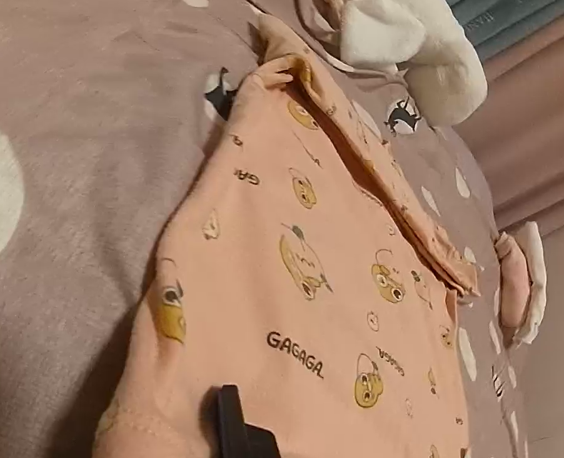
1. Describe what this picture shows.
A peach garment with a cartoon print lies on a purplish-gray patterned bedspread, with a fluffy white item behind it and part of a black gripper at the bottom edge.
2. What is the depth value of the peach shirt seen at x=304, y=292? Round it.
roughly 16 centimeters
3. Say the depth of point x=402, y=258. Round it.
roughly 29 centimeters
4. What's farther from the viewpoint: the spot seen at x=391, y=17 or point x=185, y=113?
the spot seen at x=391, y=17
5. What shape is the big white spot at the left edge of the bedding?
Rounded, like an oval
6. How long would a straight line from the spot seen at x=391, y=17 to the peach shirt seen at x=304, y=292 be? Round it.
roughly 59 centimeters
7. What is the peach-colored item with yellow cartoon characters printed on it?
It is a piece of clothing that looks like a shirt.
